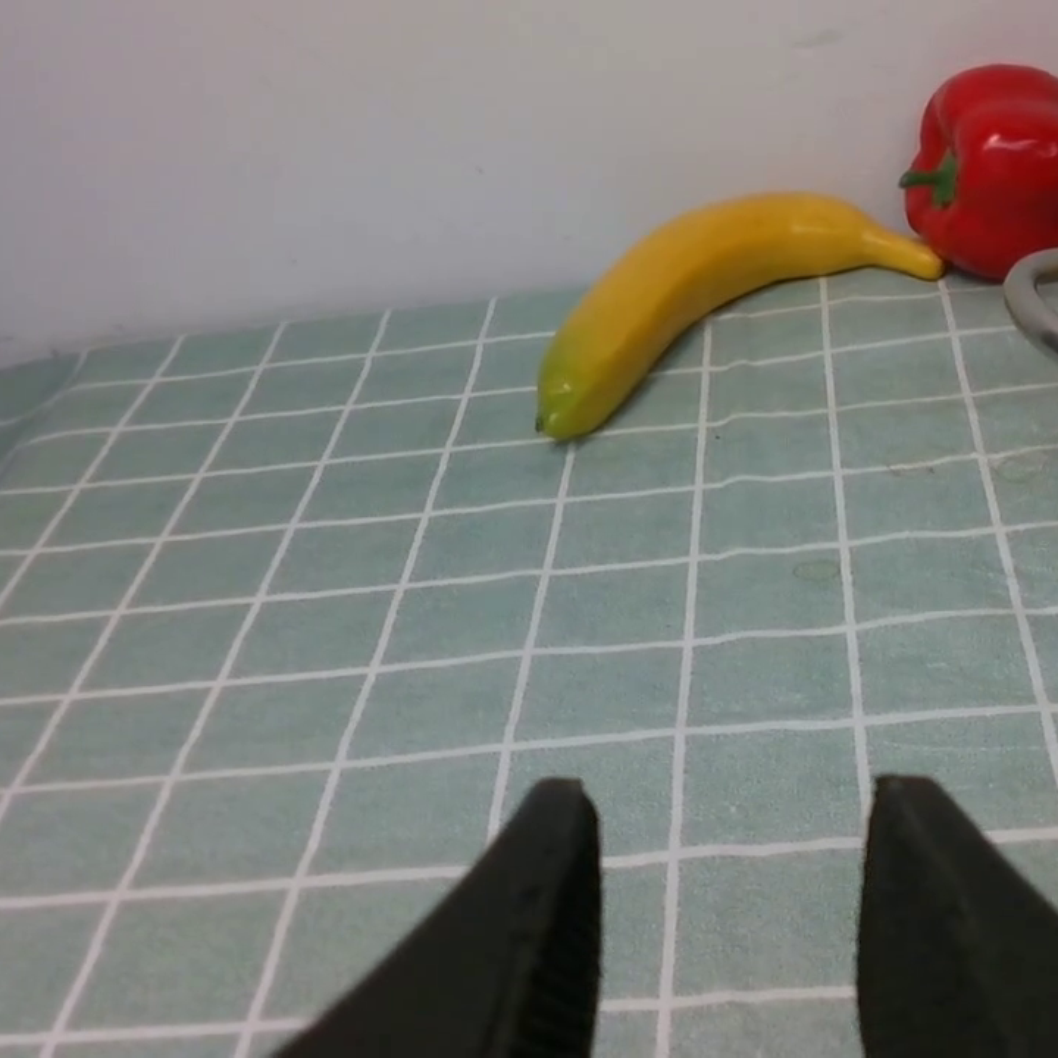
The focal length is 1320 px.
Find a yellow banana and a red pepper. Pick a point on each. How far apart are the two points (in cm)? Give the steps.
Yellow banana: at (758, 240), depth ≈ 51.8 cm
Red pepper: at (1026, 141), depth ≈ 47.2 cm
Offset in the image plane ≈ 9.6 cm
Depth offset = 51.8 - 47.2 = 4.6 cm
Straight-line distance = √(offset in the image plane² + depth offset²) = √(9.6² + 4.6²) = 10.6 cm
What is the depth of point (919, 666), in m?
0.355
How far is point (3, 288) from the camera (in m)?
0.583
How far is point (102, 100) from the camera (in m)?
0.530
